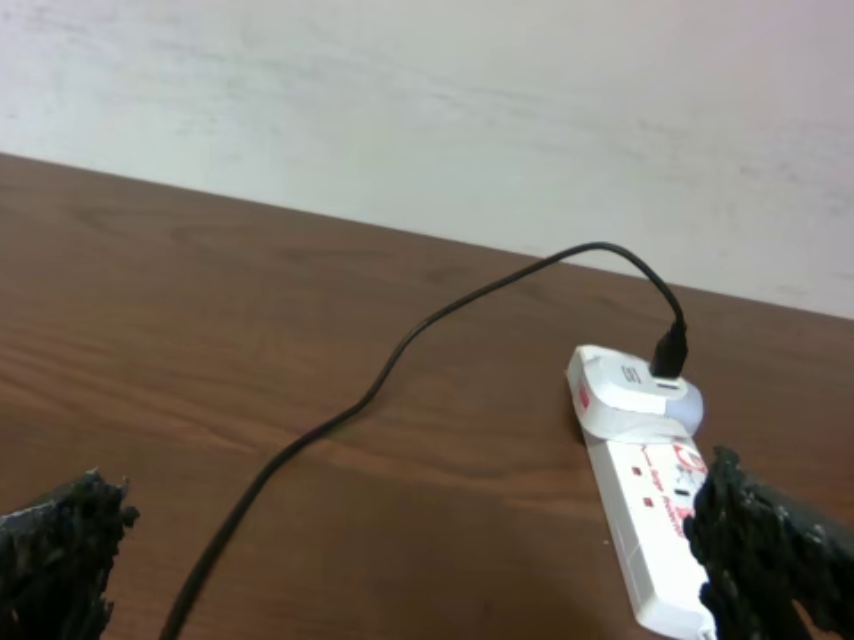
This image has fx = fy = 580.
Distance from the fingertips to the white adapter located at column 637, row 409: twenty-seven centimetres.
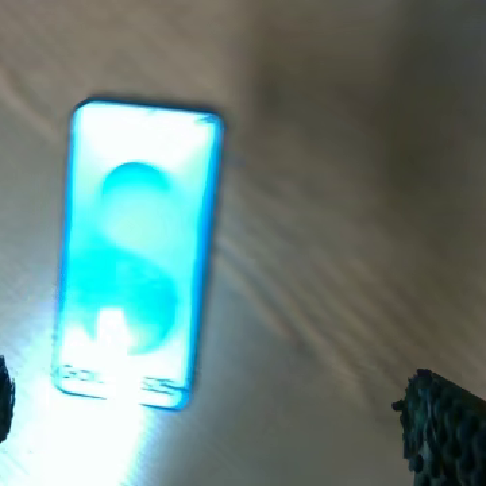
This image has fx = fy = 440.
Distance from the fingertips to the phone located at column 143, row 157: fifteen centimetres.
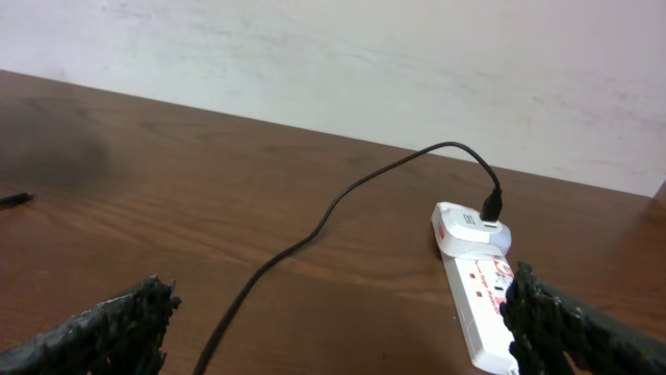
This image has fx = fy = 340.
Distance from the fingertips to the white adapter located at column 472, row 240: twenty-seven centimetres.
